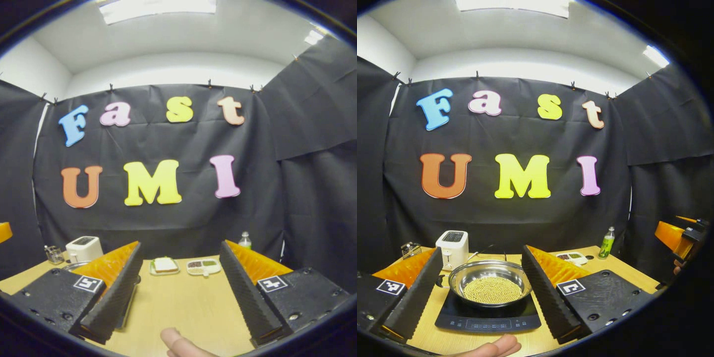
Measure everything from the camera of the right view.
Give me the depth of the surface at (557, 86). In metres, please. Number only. 1.111
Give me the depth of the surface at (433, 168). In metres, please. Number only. 0.858
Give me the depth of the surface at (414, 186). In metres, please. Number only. 0.808
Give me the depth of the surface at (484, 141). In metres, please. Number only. 0.960
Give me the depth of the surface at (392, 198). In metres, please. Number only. 0.730
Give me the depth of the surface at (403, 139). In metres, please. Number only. 0.792
